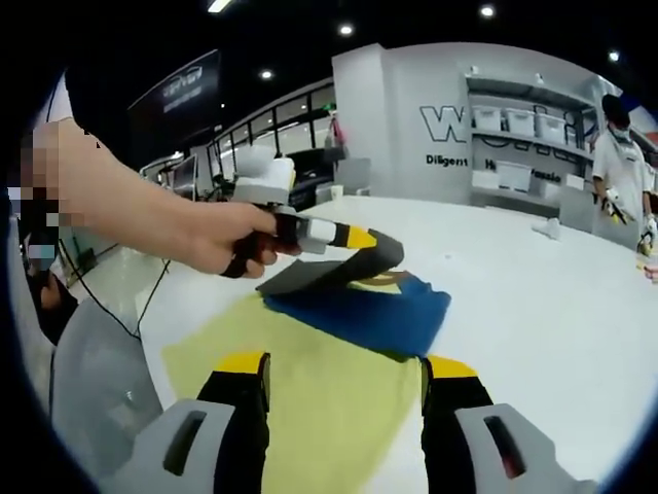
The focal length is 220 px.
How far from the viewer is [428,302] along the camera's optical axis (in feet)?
1.111

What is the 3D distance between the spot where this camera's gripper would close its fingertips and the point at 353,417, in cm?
13.1

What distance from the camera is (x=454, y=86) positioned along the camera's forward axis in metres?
1.712

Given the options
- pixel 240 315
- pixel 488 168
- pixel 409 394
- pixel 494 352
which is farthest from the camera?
pixel 488 168

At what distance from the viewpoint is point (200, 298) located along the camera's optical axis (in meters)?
0.422

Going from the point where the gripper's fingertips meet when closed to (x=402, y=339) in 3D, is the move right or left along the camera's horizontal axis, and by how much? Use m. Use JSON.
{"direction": "right", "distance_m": 0.072}

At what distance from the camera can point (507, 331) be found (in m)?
0.251

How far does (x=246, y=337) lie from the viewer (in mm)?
314

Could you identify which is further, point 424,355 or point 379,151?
point 379,151

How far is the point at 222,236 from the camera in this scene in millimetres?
195

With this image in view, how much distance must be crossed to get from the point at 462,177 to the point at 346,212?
206.0 cm

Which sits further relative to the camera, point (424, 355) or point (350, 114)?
point (350, 114)

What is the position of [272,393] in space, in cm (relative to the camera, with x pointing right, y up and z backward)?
(-8.4, -16.7, -22.1)

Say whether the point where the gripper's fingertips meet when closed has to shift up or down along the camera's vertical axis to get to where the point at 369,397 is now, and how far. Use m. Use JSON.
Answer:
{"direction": "down", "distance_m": 0.103}

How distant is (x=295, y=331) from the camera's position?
321 mm

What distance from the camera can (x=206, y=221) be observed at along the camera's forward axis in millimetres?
177

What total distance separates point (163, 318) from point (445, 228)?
0.832 meters

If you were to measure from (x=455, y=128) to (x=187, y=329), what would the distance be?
2.869m

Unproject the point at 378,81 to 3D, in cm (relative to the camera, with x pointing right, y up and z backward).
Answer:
(44.8, 212.0, -197.2)

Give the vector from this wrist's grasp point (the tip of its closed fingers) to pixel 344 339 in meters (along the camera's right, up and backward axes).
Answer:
(-0.007, -0.061, -0.169)

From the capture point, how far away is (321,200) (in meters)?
2.553

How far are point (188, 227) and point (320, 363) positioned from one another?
0.224 meters

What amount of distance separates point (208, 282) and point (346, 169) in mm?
2372

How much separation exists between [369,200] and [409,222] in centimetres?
43.5

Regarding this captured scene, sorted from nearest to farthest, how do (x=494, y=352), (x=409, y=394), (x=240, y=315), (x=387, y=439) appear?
1. (x=387, y=439)
2. (x=409, y=394)
3. (x=494, y=352)
4. (x=240, y=315)

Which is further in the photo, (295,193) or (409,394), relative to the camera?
(295,193)

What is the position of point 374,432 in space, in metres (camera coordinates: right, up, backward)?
(0.034, -0.179, -0.168)
